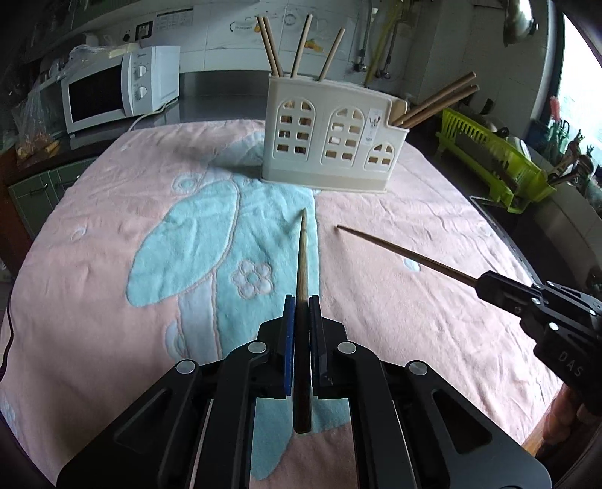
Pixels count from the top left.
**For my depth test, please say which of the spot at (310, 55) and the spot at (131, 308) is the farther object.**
the spot at (310, 55)

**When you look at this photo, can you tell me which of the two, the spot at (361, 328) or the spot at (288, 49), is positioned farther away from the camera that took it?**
the spot at (288, 49)

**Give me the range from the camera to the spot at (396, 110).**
285 mm

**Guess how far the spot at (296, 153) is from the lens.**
278 mm

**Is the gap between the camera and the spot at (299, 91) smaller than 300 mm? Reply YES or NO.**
YES

